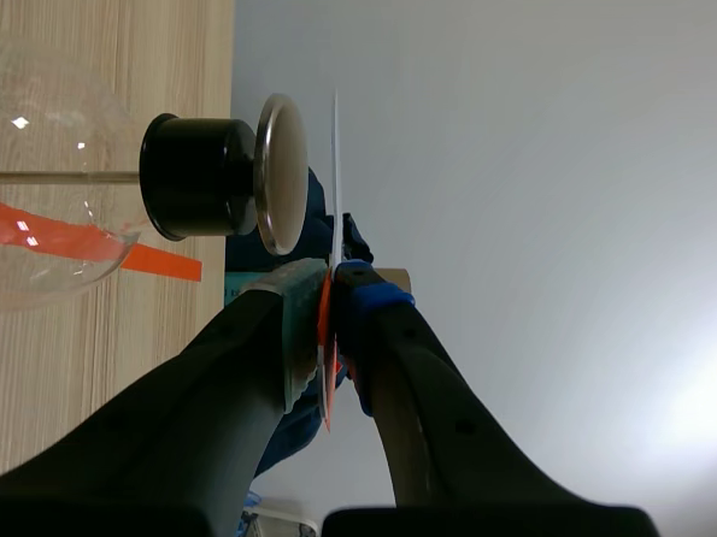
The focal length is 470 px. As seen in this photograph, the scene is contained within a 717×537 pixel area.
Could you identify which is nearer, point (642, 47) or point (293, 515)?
point (642, 47)

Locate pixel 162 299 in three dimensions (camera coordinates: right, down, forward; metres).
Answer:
(-0.155, 0.024, 0.377)

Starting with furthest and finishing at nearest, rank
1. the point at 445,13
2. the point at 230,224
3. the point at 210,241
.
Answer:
1. the point at 445,13
2. the point at 210,241
3. the point at 230,224

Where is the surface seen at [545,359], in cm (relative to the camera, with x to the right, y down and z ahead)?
(53.0, 25.8, 131.4)

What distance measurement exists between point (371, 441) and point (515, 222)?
36.70 inches

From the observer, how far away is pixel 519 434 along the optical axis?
1.52 metres

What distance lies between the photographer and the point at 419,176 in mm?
1027

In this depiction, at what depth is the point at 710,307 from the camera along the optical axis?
1168 mm

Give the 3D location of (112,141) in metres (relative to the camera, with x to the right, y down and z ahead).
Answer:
(-0.160, -0.083, 0.309)

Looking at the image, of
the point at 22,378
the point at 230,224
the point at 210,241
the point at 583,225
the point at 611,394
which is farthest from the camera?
the point at 611,394

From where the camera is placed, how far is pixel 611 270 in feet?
3.69

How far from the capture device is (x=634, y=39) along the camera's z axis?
85.2cm

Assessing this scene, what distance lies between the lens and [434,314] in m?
1.25

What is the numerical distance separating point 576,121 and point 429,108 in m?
0.30

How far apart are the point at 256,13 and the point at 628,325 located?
1159 millimetres

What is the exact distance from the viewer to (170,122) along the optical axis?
0.14 metres

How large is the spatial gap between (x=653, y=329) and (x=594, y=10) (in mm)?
831

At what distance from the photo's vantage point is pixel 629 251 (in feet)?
3.58

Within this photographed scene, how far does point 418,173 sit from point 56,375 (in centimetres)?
86.1

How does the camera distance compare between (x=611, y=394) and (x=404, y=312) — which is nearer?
(x=404, y=312)

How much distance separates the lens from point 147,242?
0.36 m

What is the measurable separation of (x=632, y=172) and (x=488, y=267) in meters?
0.38

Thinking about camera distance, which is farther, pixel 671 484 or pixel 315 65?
pixel 671 484
